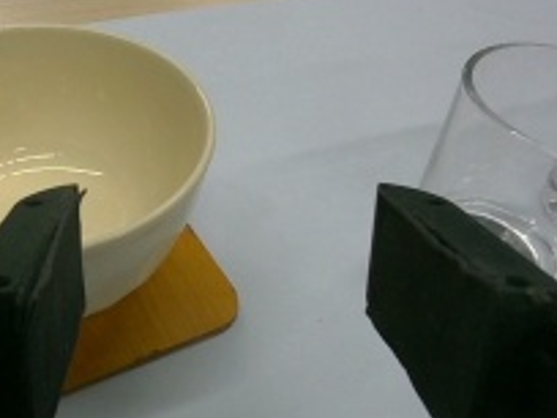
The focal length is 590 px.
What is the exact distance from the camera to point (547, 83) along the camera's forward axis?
240 millimetres

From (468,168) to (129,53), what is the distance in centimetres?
12.8

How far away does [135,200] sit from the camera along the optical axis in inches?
9.03

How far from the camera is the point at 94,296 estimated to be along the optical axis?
0.553 ft

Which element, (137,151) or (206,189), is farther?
(206,189)

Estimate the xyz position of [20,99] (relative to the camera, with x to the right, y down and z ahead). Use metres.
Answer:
(-0.104, -0.044, 0.224)

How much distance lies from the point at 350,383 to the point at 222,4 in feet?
1.075

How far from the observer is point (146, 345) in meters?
0.203

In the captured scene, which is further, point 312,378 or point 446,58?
point 446,58

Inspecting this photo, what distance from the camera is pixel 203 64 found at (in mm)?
349

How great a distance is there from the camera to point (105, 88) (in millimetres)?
228

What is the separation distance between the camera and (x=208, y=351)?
212 millimetres

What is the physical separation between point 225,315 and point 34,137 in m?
0.106

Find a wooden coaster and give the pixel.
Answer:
(176, 296)

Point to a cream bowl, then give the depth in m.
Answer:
[12,151], 0.228 m

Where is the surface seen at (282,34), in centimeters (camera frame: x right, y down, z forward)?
(0.2, -11.4, 38.9)

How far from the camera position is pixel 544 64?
23.5cm

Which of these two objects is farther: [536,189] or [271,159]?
[271,159]

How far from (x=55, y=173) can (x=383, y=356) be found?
14.6 centimetres
